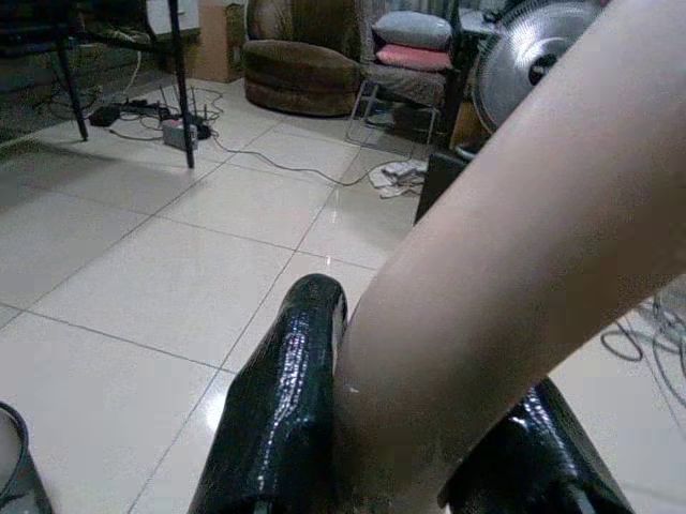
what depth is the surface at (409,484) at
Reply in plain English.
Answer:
Looks like 6 centimeters.
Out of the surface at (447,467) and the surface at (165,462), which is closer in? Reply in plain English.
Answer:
The nearer one is the surface at (447,467).
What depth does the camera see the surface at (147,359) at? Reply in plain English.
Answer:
That's 94 centimeters.
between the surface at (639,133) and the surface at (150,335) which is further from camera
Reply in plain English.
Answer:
The surface at (150,335) is further.
